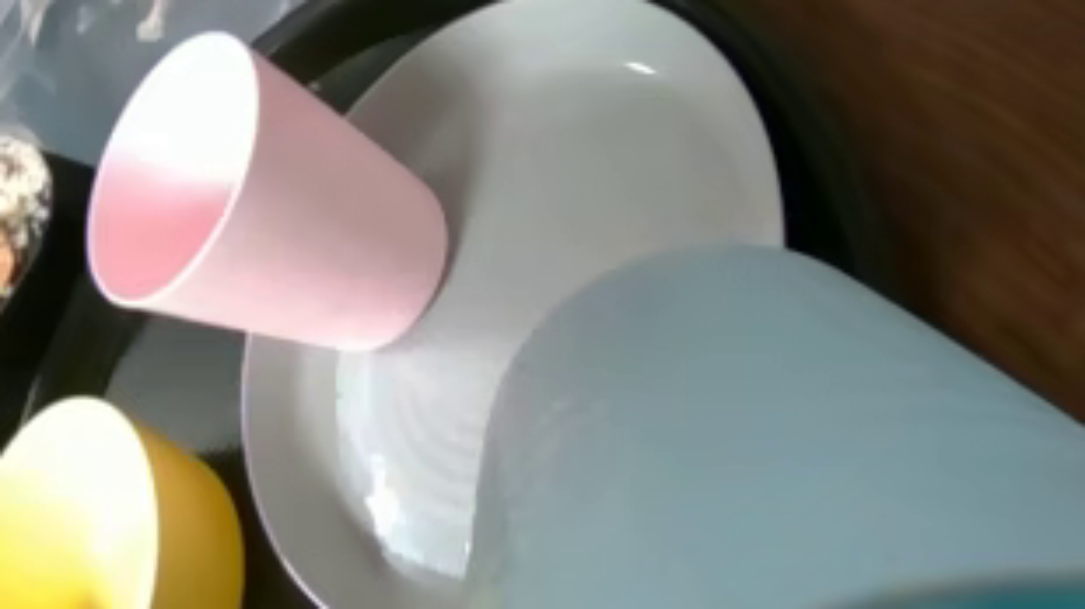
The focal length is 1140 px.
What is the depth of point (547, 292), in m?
0.321
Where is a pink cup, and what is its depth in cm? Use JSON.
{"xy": [264, 225], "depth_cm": 28.8}
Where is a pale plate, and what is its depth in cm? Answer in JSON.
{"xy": [568, 117], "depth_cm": 32.9}
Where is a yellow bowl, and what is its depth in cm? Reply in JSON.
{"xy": [103, 558], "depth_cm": 42.5}
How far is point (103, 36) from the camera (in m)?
0.411
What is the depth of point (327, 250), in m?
0.306
